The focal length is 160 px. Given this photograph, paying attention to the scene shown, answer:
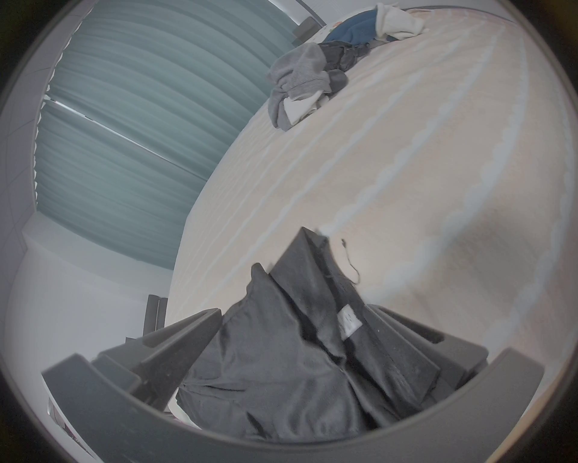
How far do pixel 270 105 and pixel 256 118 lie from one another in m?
0.52

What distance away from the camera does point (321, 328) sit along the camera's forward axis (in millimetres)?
116

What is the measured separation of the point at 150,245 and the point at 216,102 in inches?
75.68

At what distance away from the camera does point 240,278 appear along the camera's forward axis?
0.799ft

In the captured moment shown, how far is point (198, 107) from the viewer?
0.99 meters

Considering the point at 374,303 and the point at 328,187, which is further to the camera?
the point at 328,187

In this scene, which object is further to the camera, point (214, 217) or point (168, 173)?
point (168, 173)

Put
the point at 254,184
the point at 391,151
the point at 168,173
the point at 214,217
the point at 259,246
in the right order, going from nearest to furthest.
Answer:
the point at 391,151, the point at 259,246, the point at 254,184, the point at 214,217, the point at 168,173

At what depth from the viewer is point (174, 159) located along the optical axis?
119.7 cm

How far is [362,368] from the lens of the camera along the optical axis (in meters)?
0.08

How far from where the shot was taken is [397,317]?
0.06 metres

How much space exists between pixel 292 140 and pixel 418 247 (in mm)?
294

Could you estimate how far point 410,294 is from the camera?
0.285 ft

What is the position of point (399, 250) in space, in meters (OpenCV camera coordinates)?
(0.086, 0.015, 0.104)

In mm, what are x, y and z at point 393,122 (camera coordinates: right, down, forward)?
(126, -131, 142)

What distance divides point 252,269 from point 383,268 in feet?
0.53

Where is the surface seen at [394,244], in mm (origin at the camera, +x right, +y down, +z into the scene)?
(84, 10, 108)

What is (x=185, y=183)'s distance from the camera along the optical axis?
1401 mm

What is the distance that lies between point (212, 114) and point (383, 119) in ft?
4.89

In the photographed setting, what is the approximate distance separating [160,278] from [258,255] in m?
2.57

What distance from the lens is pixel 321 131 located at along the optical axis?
0.23 m

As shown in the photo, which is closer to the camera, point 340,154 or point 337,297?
point 337,297

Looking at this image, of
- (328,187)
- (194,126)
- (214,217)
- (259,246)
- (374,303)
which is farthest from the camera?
(194,126)
